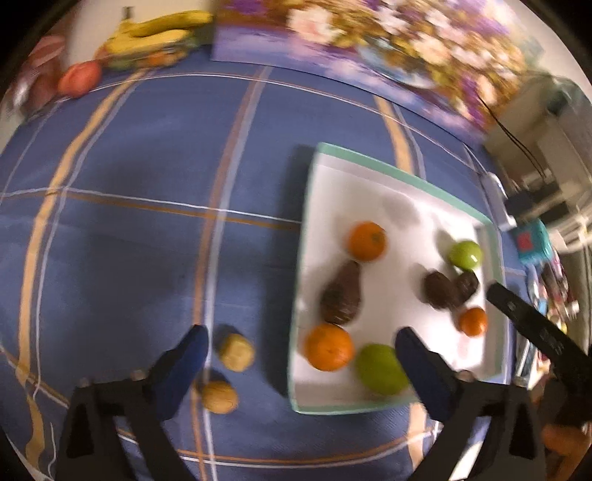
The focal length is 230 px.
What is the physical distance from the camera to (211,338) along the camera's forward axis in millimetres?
151

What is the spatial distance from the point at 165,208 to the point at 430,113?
0.470 meters

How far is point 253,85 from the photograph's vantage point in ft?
0.779

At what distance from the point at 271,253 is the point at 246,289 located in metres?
0.035

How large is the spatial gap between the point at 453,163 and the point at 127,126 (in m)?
0.495

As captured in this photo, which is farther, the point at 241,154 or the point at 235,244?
the point at 241,154

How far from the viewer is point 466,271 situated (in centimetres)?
20.7

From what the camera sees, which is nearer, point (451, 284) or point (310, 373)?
point (310, 373)

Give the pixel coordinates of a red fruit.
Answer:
[79, 77]

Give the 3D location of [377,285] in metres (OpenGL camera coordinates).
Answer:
(0.071, -0.023, -0.196)

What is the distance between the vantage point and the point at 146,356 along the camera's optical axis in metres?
0.132

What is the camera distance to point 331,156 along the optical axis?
0.207m

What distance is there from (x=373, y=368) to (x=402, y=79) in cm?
43.2

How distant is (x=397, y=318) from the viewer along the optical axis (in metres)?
0.192

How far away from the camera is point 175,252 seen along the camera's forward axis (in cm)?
16.1

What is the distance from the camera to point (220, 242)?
0.174m

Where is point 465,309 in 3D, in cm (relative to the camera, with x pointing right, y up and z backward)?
(20.5, -6.1, -22.1)

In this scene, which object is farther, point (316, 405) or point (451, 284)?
point (451, 284)
